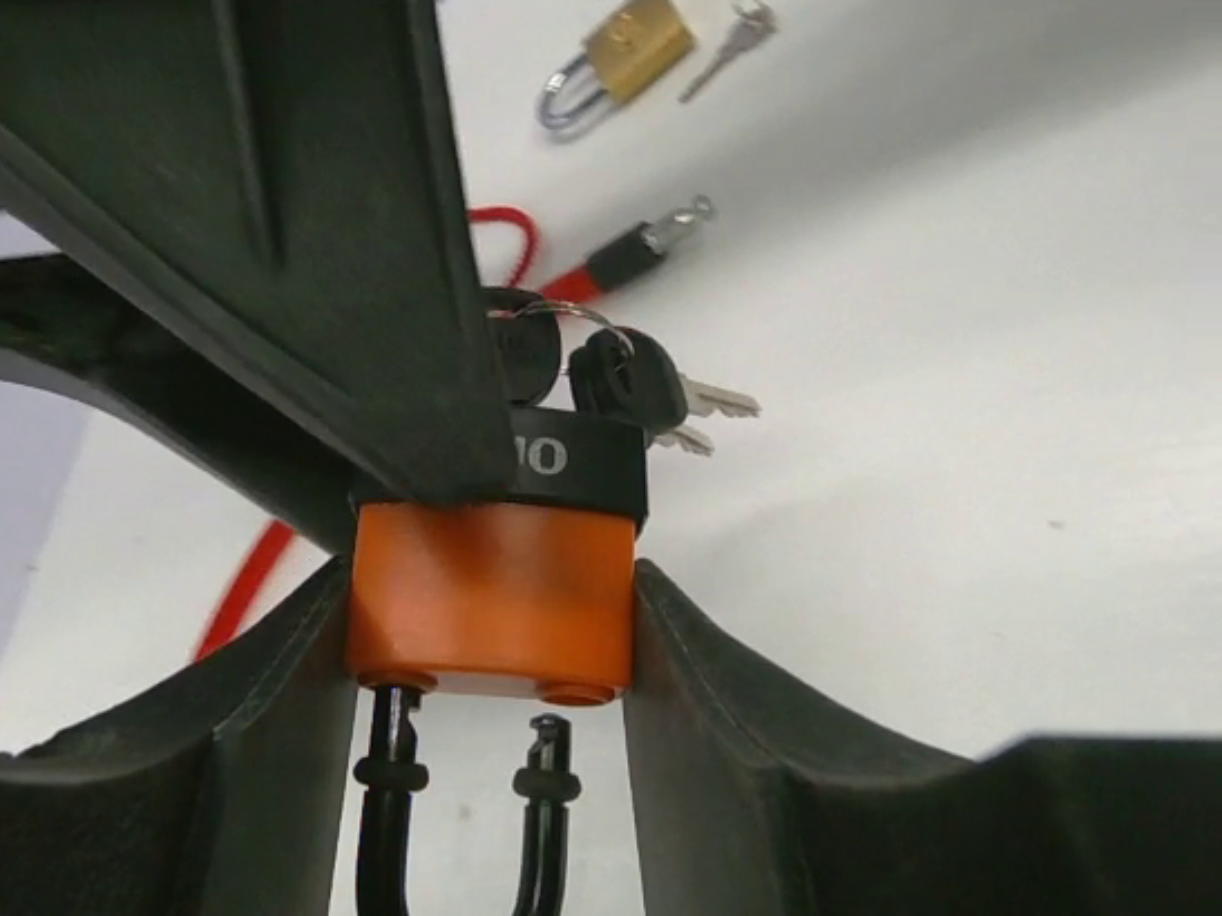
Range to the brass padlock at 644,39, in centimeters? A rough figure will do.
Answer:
Approximately 35 centimeters.
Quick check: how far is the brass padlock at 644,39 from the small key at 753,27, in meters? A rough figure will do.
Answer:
Approximately 0.05 meters.
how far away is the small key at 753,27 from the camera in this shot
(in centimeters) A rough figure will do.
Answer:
Approximately 33 centimeters.
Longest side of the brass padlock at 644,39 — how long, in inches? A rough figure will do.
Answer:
Approximately 3 inches.
